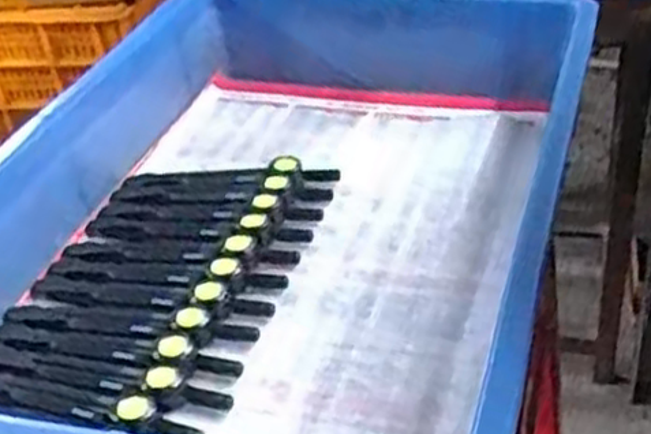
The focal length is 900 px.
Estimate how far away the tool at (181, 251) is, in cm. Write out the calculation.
Edges: (64, 248), (299, 254)
Actual span across the view ≈ 12.9 cm
Span in pixels = √((299 − 64)² + (254 − 248)²) = 235 px
Distance = focal length × actual span / span in pixels = 900 × 12.9 / 235 = 49.4 cm
